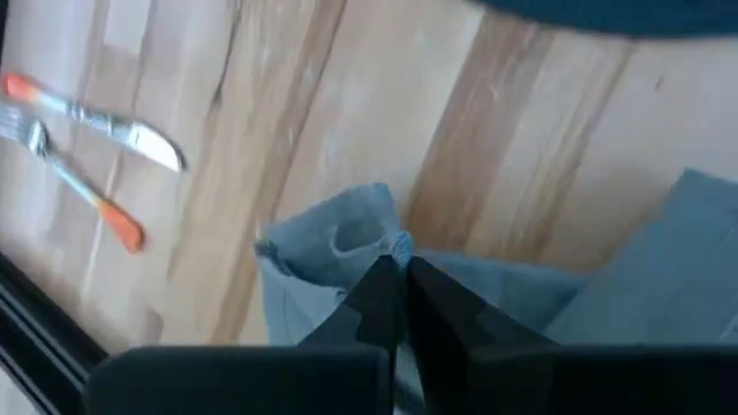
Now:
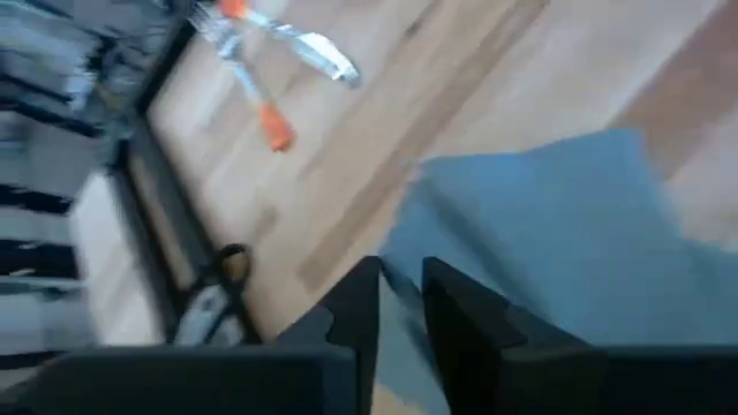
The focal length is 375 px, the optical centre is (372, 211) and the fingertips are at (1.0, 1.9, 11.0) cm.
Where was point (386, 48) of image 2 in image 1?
[201, 125]
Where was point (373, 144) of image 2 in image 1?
[223, 227]
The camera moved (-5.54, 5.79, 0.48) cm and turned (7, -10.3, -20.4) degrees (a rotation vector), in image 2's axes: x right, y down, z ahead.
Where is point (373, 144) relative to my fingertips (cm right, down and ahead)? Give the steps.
Same point in image 1: (223, 227)
Lens distortion: small
Corrected for the turn = (223, 227) rotated by (-7, 10.3, 20.4) degrees = (291, 231)
Disparity in y = 231 − 144 = 87 px
Pixels from centre = 231 − 211 = 20 px
Depth = (focal length × move down − pixels from centre × move ahead) / disparity = (375 × 5.79 − 20 × 0.48) / 87 = (2171.25 − 9.6) / 87 = 2161.65 / 87 = 24.8 cm
Right of the camera = (x − centre x) × depth / focal length = (373 − 372) × 24.8 / 375 = 0.1 cm
Down from the camera = (y − centre y) × depth / focal length = (144 − 211) × 24.8 / 375 = -4.4 cm
Offset = (right, down, depth) − fingertips = (0.1, -4.4, 24.8) − (1.0, 1.9, 11.0) = (-0.9, -6.3, 13.8) cm
Between the fingers? no
